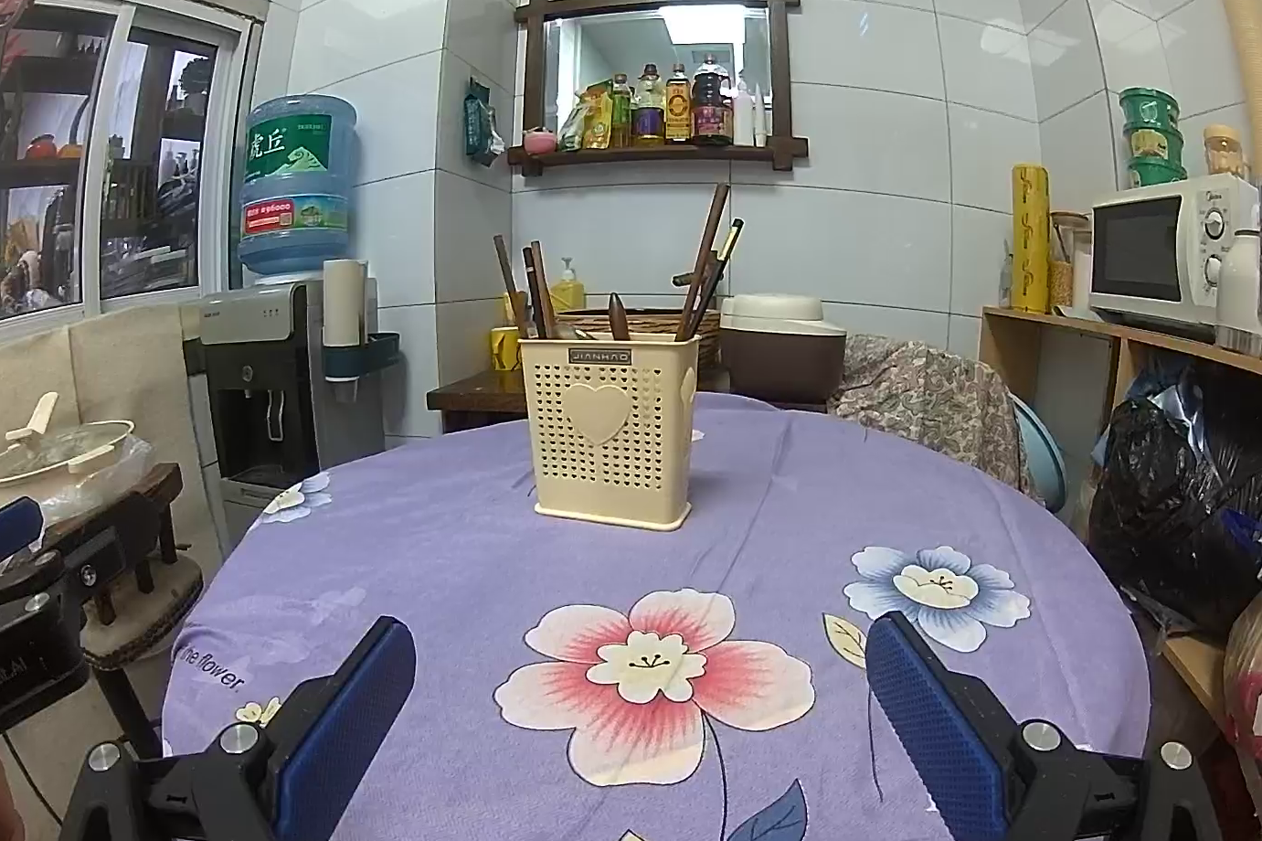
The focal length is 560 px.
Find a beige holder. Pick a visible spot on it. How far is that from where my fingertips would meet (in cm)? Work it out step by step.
Where the fingertips would meet: pixel (645, 612), depth ≈ 12.9 cm
Beige holder: pixel (607, 406), depth ≈ 44.2 cm
Forward = object depth − fingertip depth = 44.2 − 12.9 = 31.3 cm
Right of the fingertips ≈ -2.8 cm
Down from the fingertips ≈ -7.7 cm
Total distance = √(forward² + right² + down²) = √(31.3² + (-2.8)² + (-7.7)²) = 32.4 cm
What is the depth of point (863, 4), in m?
1.057
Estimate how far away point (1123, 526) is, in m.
0.579
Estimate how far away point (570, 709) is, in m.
0.259
